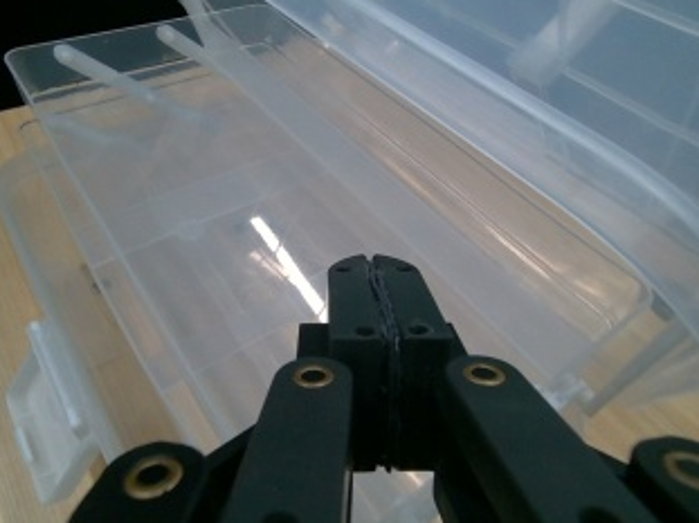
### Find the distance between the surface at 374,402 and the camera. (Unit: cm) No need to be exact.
Around 8 centimeters.

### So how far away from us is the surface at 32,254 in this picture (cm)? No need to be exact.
That's 26 centimeters.

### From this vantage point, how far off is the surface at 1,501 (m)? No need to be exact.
The depth is 0.26 meters.

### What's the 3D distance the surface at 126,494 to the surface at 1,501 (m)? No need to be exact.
Best guess: 0.29 meters.

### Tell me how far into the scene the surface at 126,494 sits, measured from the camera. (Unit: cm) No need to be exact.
5 centimeters or so.

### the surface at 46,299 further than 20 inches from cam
No

